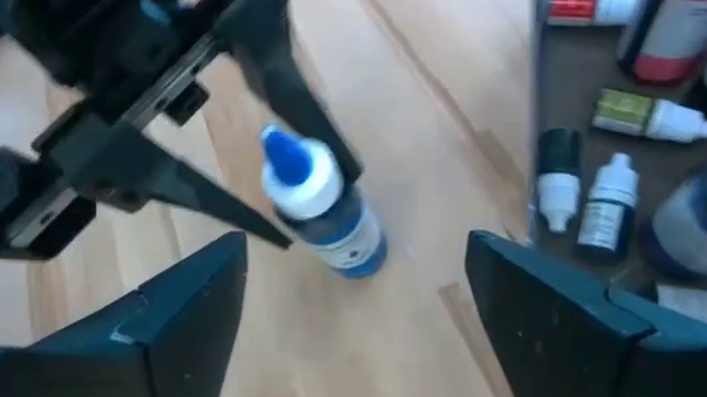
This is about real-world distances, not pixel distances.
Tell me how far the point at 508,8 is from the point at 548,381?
0.797 ft

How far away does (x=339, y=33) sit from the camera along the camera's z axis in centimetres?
29.9

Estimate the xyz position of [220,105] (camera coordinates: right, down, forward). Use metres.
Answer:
(-0.094, -0.066, 0.309)

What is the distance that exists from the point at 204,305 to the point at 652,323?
69 millimetres

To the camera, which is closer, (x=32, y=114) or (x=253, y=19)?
(x=253, y=19)

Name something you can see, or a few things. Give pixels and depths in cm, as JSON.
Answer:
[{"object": "bottle", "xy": [326, 214], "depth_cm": 17.7}]

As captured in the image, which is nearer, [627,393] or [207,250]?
[627,393]

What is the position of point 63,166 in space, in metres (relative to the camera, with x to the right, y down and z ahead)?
(-0.101, -0.011, 0.149)

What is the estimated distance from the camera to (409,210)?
0.807 ft

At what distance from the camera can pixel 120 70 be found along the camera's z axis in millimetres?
160

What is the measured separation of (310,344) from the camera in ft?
0.779

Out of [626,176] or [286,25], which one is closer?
[286,25]

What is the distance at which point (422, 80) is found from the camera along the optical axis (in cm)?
26.9

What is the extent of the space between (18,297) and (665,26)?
412 millimetres

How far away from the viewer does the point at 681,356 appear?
2.34 inches

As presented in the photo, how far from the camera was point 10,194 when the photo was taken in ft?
0.470

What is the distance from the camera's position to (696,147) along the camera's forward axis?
21.1 centimetres

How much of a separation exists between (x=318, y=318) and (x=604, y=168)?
157 mm
